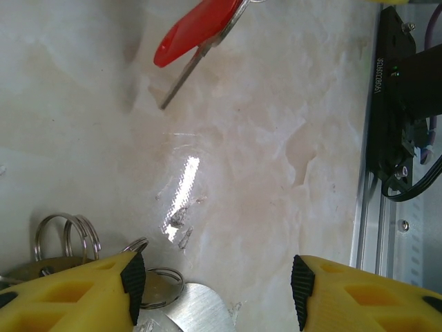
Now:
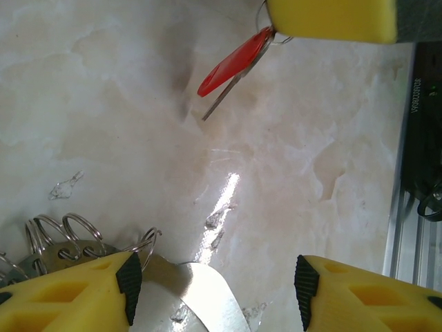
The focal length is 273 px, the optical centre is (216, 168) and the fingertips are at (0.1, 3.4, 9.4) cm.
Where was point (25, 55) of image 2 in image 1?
out of view
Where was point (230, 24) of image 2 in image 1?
out of view
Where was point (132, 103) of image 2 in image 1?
[70, 75]
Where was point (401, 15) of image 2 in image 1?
out of view
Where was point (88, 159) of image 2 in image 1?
[12, 149]
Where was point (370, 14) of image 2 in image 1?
out of view
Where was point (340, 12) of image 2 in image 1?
out of view
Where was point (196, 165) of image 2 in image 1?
[157, 153]
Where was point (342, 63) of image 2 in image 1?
[311, 39]
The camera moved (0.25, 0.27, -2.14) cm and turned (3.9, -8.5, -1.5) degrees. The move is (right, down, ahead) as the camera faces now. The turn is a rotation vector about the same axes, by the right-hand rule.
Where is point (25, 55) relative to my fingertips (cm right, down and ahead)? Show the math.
Match in image 1: out of view, so can't triangulate
Depth ≈ 11.7 cm
Right of the camera = (x − centre x) × depth ÷ focal length = (25 − 216) × 11.7 ÷ 273 = -8.2 cm
Down from the camera = (y − centre y) × depth ÷ focal length = (55 − 168) × 11.7 ÷ 273 = -4.8 cm
Offset = (right, down, depth) − fingertips = (-8.2, -4.8, 11.7) − (0.1, 3.4, 9.4) = (-8.3, -8.2, 2.3) cm
Between the fingers? no
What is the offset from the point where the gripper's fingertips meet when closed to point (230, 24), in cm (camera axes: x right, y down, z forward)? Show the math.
Match in image 1: out of view, so can't triangulate
Depth ≈ 17.5 cm
Right of the camera = (x − centre x) × depth ÷ focal length = (230 − 216) × 17.5 ÷ 273 = 0.9 cm
Down from the camera = (y − centre y) × depth ÷ focal length = (24 − 168) × 17.5 ÷ 273 = -9.2 cm
Offset = (right, down, depth) − fingertips = (0.9, -9.2, 17.5) − (0.1, 3.4, 9.4) = (0.8, -12.6, 8.1) cm
Between the fingers? no
